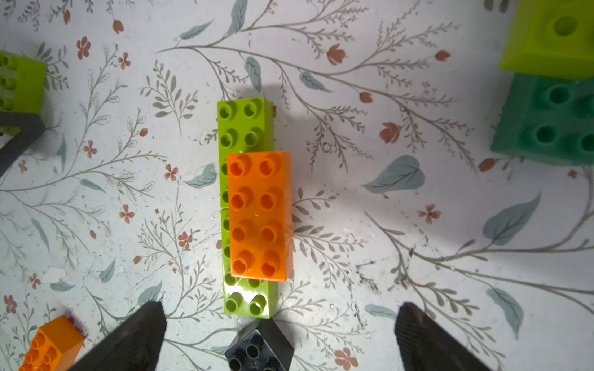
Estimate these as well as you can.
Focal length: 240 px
[INFO] the black square brick at pixel (259, 358) camera depth (inches): 6.1
[INFO] the orange brick at pixel (261, 215) camera depth (inches): 5.0
[INFO] depth at the spot at (360, 194) (inches): 6.1
